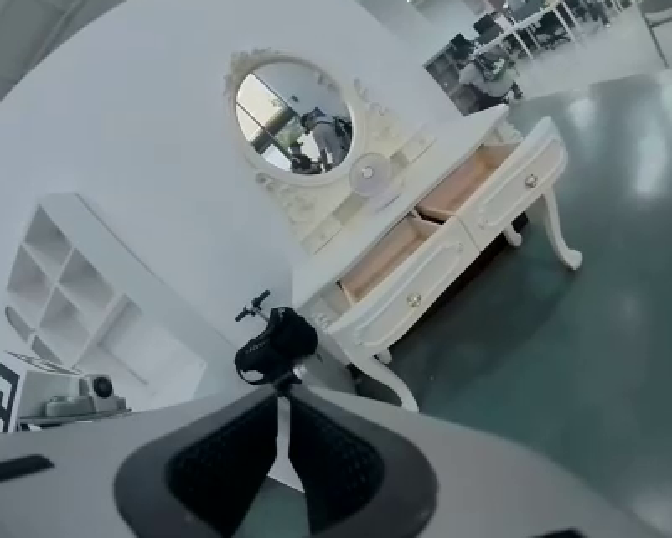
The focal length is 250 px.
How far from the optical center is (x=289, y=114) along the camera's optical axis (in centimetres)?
101.5

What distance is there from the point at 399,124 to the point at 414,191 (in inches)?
19.16

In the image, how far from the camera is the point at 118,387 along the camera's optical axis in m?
1.084

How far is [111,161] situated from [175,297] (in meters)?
0.792

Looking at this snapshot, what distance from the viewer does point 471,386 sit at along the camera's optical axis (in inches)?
37.83

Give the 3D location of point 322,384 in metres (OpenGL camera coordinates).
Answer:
(-0.043, -0.467, -0.976)

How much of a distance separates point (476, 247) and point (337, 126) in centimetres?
81.5

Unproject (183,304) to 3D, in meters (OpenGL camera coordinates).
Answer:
(-0.793, -0.191, -1.166)

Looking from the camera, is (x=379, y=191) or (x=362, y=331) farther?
(x=379, y=191)

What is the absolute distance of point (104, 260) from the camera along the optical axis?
0.863 meters

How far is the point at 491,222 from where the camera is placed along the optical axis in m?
0.582

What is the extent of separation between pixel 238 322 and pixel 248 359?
333 mm

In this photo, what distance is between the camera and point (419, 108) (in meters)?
1.056

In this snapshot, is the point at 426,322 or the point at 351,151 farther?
the point at 426,322

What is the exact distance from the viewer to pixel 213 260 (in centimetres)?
113.7

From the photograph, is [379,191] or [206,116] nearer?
[379,191]

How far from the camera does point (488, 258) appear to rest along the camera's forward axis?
1401 millimetres

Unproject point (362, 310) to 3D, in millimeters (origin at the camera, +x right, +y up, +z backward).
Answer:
(62, -95, -578)

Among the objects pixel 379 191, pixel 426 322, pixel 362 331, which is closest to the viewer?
pixel 362 331

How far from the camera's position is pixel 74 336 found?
934mm

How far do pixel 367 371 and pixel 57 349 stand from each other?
1684mm

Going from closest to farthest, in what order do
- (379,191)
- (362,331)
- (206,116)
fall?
(362,331) < (379,191) < (206,116)

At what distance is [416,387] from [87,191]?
1951mm
